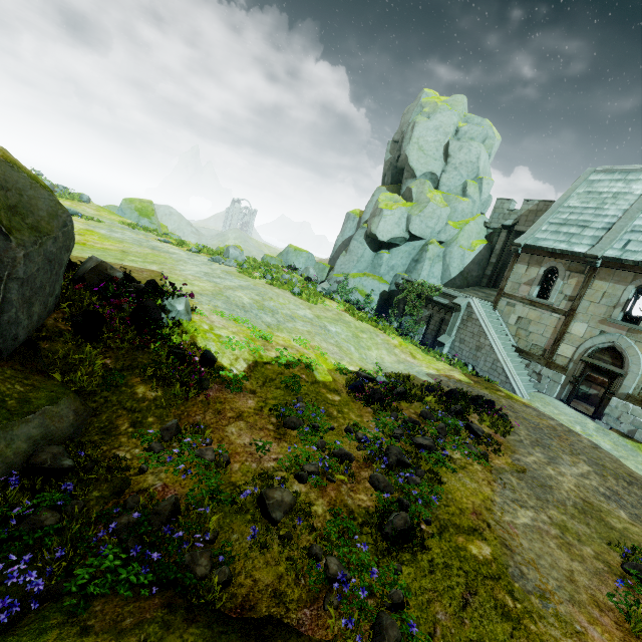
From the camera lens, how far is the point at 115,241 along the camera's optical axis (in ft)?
57.8

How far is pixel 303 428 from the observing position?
766 cm

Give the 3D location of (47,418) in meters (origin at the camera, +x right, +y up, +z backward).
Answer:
(-4.44, -1.59, -5.21)

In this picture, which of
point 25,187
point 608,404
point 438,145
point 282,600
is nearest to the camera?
point 282,600

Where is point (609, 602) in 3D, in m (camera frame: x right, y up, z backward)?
(4.96, -4.84, -5.52)

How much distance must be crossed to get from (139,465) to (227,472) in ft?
4.77

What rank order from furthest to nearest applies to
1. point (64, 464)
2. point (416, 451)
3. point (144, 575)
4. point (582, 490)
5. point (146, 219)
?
point (146, 219) > point (582, 490) > point (416, 451) > point (64, 464) > point (144, 575)

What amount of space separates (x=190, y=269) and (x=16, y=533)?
535 inches

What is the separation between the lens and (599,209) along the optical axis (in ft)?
58.7

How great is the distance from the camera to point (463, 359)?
732 inches

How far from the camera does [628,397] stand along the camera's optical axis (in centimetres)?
1452

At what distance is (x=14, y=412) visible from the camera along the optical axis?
4.82 metres

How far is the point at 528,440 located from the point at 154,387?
11.8 metres

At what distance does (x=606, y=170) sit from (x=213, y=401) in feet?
83.9

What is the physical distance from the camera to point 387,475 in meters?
6.97

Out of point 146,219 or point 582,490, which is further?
point 146,219

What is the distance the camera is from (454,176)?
26.2 meters

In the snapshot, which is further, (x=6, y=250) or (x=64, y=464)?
(x=6, y=250)

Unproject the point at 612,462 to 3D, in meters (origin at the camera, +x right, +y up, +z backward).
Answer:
(10.33, -5.03, -11.38)

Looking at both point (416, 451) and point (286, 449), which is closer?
point (286, 449)

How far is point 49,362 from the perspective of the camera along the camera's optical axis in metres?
6.41

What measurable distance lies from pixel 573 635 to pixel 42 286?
10.8 meters

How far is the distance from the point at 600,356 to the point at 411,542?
16096 millimetres
